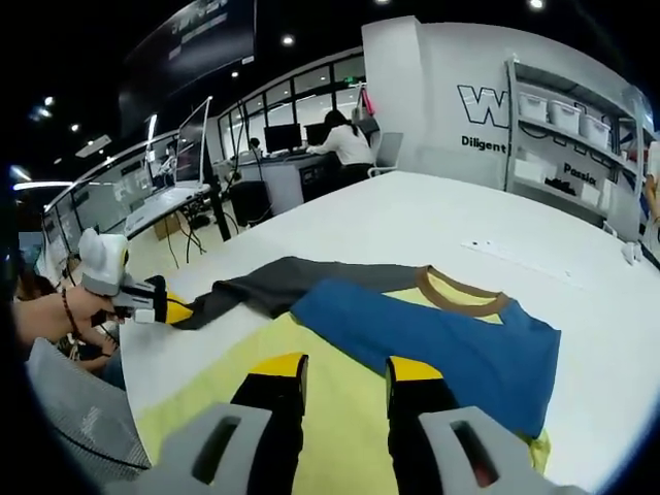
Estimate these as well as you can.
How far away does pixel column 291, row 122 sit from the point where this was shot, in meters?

3.810

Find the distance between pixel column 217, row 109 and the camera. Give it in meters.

4.199

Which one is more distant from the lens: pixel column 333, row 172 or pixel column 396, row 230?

pixel column 333, row 172

